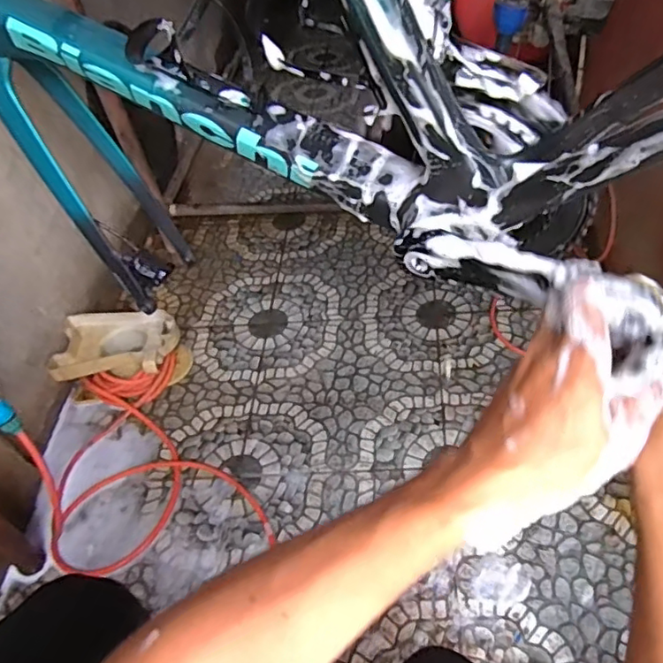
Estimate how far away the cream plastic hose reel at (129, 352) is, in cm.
122.3
